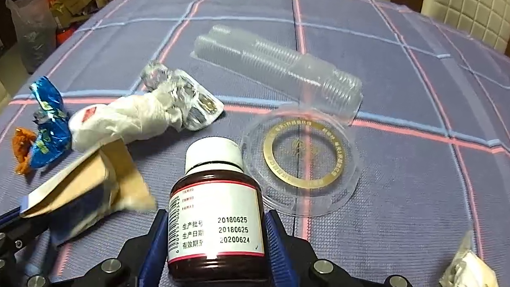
> In an unmirrored copy of the camera image, which side of the brown bottle seen at (216, 212) would the blue foil wrapper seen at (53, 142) appear on: right or left?
left
> If this were one lens of a stereo pair, which would show the smaller disparity between left and right images: the brown bottle seen at (216, 212) or the blue foil wrapper?
the blue foil wrapper
> To stretch a string straight from the camera to one object, which needs the shorter string, the white lid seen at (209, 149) or the blue foil wrapper?
the white lid
> After turning the printed photo 360 degrees, which side of the brown bottle seen at (216, 212) is the blue foil wrapper on, right or left?
left
> Turn the image a quarter turn counterclockwise. Which of the blue foil wrapper or the brown bottle seen at (216, 212) would then be further right?
the brown bottle
